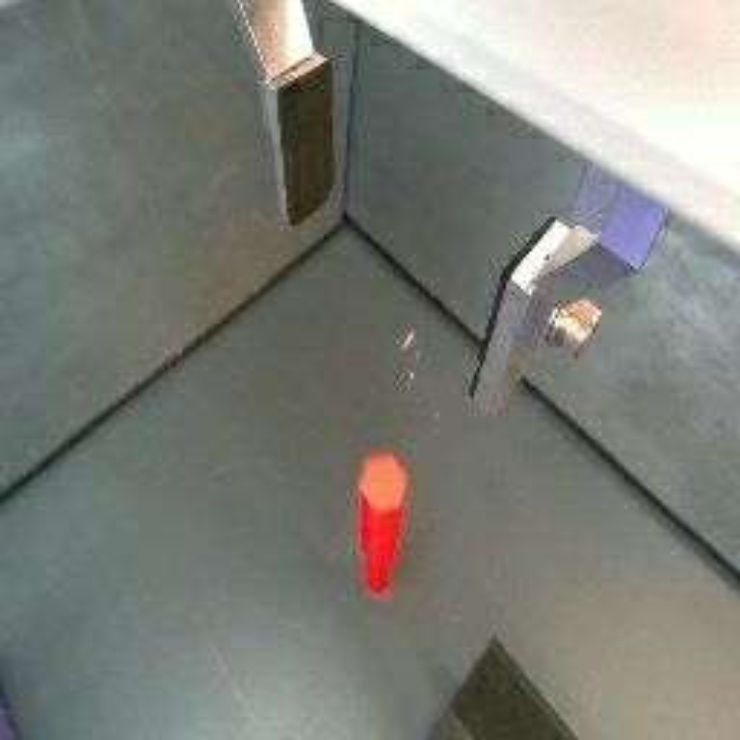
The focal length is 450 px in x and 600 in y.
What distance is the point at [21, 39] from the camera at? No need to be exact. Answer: 30 cm.
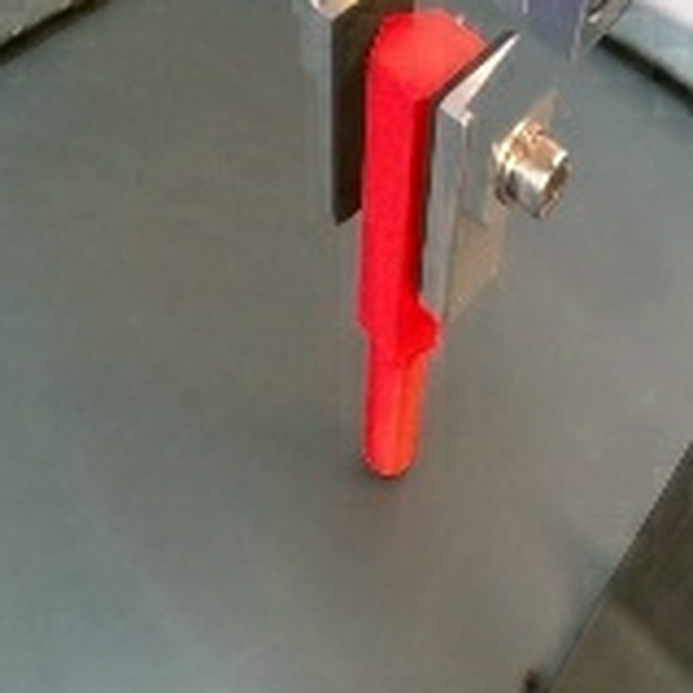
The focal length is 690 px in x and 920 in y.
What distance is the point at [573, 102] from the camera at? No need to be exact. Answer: 29 cm.
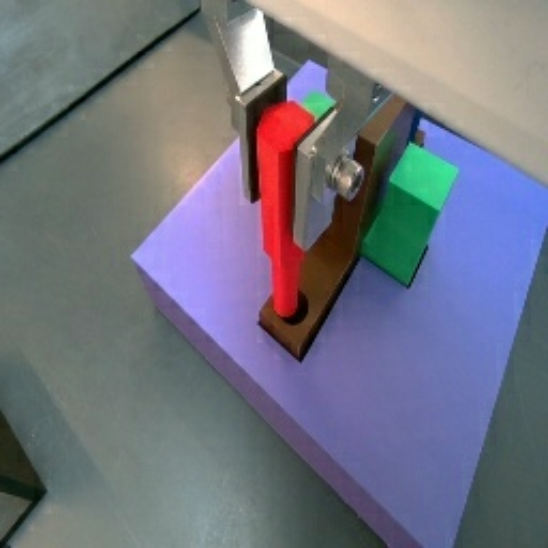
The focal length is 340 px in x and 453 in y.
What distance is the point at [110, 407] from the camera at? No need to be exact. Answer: 25 cm.
